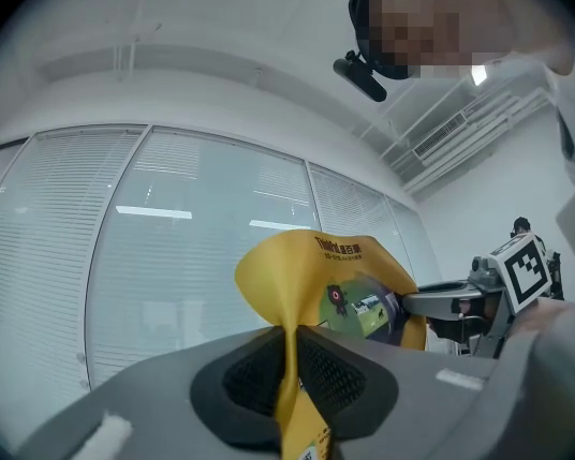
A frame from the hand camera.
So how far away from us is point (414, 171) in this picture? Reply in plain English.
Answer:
Looks like 2.29 m.
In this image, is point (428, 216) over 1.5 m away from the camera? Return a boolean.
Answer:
true
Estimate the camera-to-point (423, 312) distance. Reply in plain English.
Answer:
0.14 m from the camera.
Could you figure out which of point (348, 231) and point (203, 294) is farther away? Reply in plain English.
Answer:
Point (348, 231) is the farther one.
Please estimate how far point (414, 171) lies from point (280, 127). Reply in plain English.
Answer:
Close to 2.44 m.
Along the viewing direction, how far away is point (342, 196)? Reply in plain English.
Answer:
About 1.23 m from the camera.
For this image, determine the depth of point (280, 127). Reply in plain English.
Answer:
I'd estimate 1.30 m.
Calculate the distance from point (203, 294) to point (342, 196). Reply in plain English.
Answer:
About 1.13 m apart.
